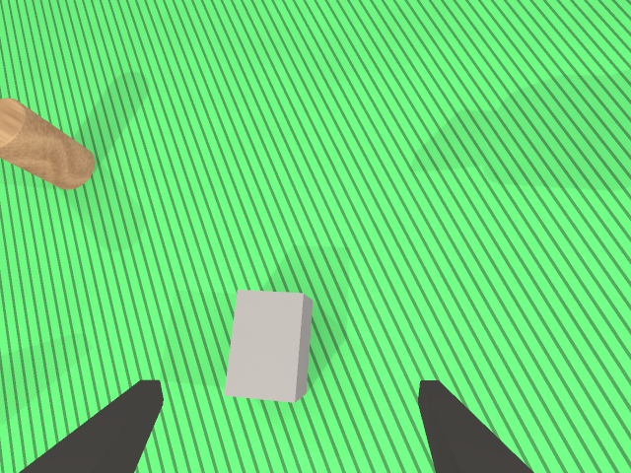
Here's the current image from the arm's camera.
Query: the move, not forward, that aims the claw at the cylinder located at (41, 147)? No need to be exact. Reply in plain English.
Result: 189 mm to the left and 49 mm up to line up with the cylinder located at (41, 147).
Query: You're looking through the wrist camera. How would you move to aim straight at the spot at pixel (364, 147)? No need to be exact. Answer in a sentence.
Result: Translate 42 mm to the right and 47 mm up.
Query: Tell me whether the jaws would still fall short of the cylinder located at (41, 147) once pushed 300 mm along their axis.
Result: nope
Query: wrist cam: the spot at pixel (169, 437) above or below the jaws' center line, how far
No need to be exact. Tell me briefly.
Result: About 127 mm down.
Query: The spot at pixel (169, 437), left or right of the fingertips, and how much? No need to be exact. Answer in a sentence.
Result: That's 90 mm to the left.
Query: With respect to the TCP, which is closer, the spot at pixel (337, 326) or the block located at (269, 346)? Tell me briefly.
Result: The block located at (269, 346).
